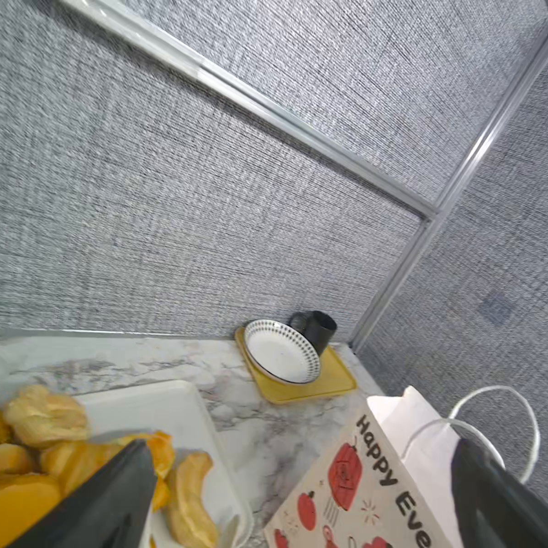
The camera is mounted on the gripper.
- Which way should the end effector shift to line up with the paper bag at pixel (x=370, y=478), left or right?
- Easy: right.
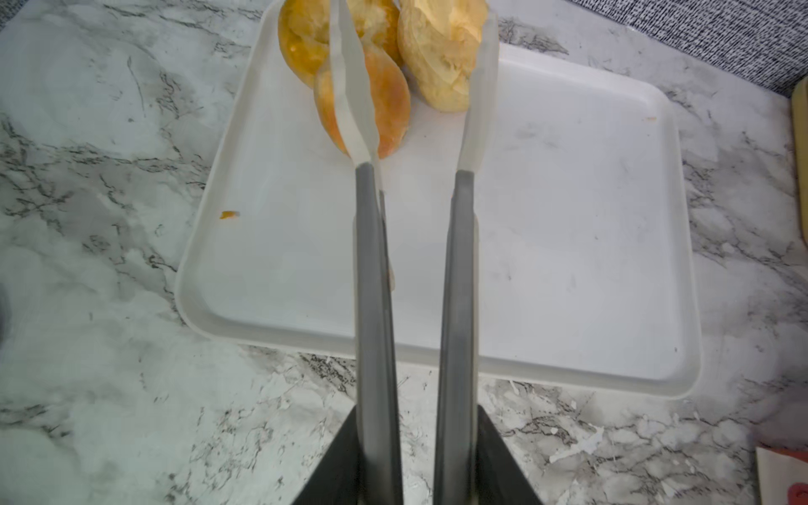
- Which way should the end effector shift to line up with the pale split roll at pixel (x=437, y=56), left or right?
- Easy: right.
